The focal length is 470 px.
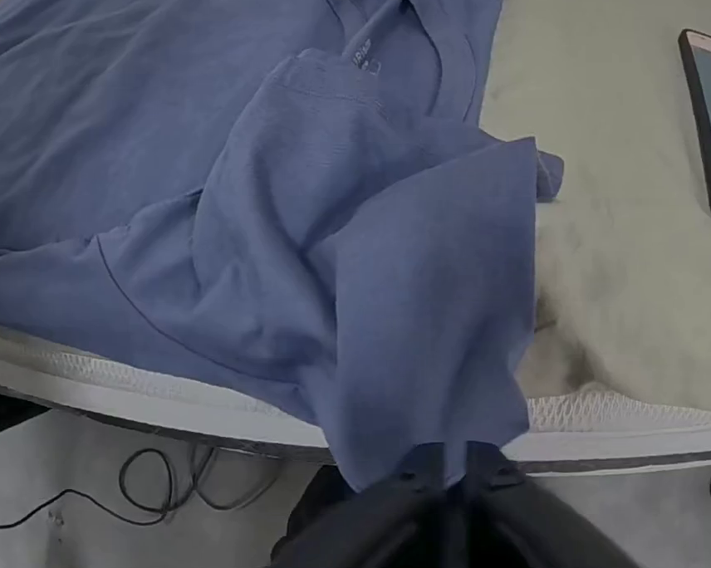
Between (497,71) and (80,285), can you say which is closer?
(80,285)

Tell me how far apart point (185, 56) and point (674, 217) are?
0.985 feet

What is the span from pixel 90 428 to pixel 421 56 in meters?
0.79

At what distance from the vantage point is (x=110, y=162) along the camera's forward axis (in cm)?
24.1

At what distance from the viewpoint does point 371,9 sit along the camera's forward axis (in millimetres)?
252

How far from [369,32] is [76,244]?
0.19 metres

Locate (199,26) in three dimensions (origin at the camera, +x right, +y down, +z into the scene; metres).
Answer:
(-0.115, -0.173, 0.287)

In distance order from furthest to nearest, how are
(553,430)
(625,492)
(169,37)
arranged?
(625,492), (169,37), (553,430)

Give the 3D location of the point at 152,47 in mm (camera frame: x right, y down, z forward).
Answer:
(-147, -156, 284)

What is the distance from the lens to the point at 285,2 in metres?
0.28

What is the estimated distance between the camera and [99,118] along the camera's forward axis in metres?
0.26

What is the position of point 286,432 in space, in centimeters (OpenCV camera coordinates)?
(-3.4, 7.0, 21.9)

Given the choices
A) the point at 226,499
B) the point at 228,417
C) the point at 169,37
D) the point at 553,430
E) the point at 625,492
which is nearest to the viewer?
the point at 553,430

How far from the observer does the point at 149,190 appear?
0.23 m

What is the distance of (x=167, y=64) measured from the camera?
10.72 inches

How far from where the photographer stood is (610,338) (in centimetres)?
17.3

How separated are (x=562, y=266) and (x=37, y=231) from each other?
0.26m

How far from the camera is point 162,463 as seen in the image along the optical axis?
2.249 feet

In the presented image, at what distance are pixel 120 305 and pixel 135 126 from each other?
0.11 meters

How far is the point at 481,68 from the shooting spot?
23.8 cm

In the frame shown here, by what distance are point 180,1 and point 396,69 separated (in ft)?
0.65

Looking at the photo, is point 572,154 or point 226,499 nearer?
point 572,154

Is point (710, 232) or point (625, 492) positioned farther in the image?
point (625, 492)
